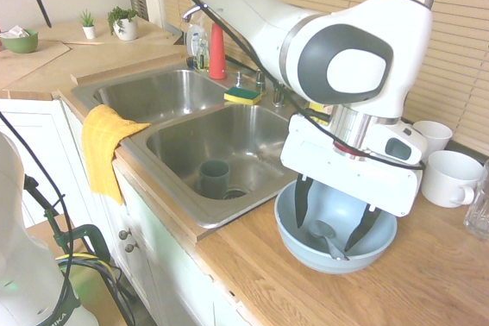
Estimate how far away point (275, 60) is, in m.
0.403
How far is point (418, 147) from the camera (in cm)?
40.9
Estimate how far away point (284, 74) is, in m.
0.390
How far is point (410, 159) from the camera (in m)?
0.406
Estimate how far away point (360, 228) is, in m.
0.491
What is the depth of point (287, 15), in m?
0.413
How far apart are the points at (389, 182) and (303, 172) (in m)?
0.123
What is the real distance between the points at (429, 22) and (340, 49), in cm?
12.2
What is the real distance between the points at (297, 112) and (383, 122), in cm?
13.4
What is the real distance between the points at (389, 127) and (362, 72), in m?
0.096
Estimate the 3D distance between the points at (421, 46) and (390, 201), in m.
0.193
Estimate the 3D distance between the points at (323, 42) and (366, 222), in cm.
26.7
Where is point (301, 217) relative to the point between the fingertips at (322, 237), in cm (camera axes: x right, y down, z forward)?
-3.5, -3.2, 0.1
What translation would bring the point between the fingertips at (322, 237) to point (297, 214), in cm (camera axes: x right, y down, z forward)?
-4.0, -3.7, 0.2
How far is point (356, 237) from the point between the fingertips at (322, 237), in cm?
6.2
